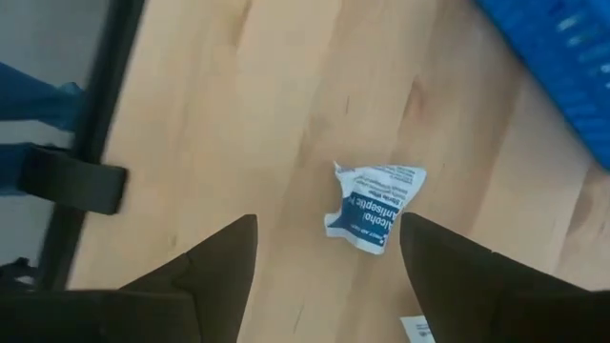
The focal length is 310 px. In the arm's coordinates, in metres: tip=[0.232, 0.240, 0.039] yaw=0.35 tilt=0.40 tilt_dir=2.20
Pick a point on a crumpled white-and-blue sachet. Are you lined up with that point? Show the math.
Crumpled white-and-blue sachet: pixel (371, 207)
Going straight down, the gripper lands at: (335, 212)
Offset right in the image ≈ 0.017 m
Offset up in the image ≈ 0.003 m
Image right, in the arm's axes = (cos(yaw), sin(yaw)) = (cos(0.35), sin(0.35)) = (0.939, 0.343)
Image up, in the arm's axes = (-sin(yaw), cos(yaw)) = (-0.343, 0.939)
Move = offset right × image right + offset up × image up = 0.017 × (0.939, 0.343) + 0.003 × (-0.343, 0.939) = (0.015, 0.009) m
Target = tip + move = (0.232, 0.240) + (0.015, 0.009) = (0.247, 0.249) m
Distance to move = √(0.015² + 0.009²) = 0.017 m
Lined up (within 0.02 m)? 0.017 < 0.02, so yes
